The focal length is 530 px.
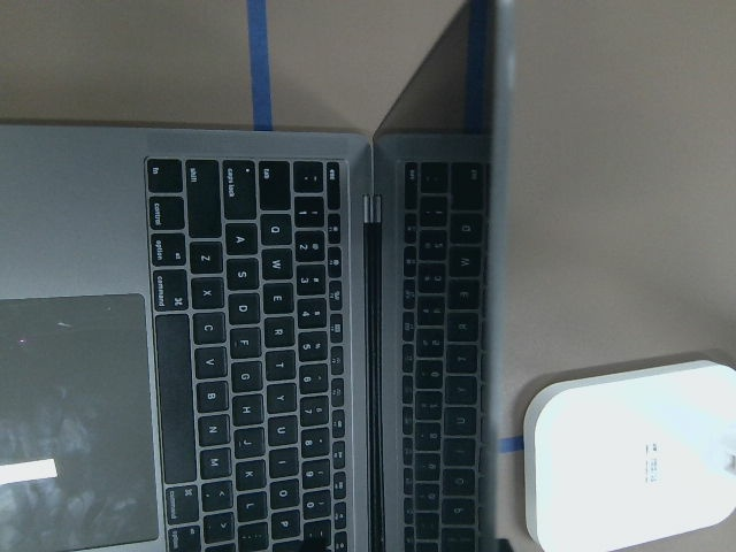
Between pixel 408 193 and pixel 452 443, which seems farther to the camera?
pixel 452 443

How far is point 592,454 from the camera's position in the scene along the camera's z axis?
1.174ft

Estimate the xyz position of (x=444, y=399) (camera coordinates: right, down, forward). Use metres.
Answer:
(0.048, 0.076, 0.334)

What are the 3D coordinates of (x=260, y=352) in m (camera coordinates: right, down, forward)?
(-0.061, 0.042, 0.302)

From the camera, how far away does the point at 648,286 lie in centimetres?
36.7

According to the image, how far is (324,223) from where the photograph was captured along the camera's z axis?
1.003ft

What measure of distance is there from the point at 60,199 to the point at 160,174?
0.050 meters

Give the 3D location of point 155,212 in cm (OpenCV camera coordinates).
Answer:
(-11.2, -3.5, 28.1)

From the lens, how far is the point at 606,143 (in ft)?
1.144

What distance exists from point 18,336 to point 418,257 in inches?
8.60

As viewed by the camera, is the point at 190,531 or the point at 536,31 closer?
the point at 190,531

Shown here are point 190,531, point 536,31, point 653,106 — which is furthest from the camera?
point 653,106

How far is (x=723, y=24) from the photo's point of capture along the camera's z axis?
36.2cm

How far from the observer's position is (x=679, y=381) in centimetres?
36.6

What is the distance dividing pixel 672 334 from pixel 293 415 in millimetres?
269

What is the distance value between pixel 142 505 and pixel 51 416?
0.225 feet

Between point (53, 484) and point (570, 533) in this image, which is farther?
point (570, 533)

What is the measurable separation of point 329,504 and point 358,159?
20.6 cm

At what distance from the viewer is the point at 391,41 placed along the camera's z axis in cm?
30.9

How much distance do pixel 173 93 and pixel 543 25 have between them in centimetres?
22.5

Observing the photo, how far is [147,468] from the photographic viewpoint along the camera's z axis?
11.50 inches

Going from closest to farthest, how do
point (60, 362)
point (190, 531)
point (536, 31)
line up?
1. point (60, 362)
2. point (190, 531)
3. point (536, 31)

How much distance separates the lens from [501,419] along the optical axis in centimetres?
35.0
